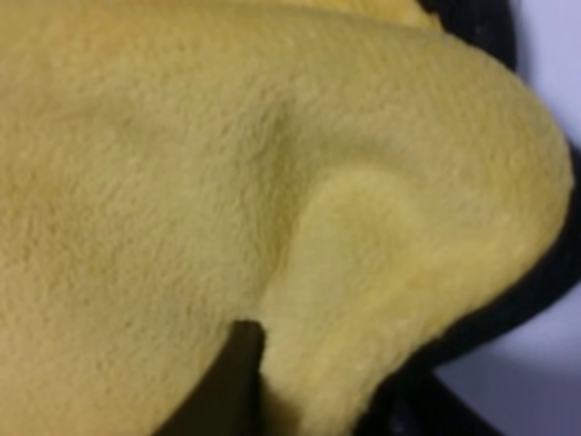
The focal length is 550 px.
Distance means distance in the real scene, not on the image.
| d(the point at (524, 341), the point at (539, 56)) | 6.0 cm |
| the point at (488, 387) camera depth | 12.4 cm |
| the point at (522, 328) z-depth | 12.1 cm |
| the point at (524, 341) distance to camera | 12.2 cm |
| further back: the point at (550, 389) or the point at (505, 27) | the point at (550, 389) |
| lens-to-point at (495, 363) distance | 12.3 cm |
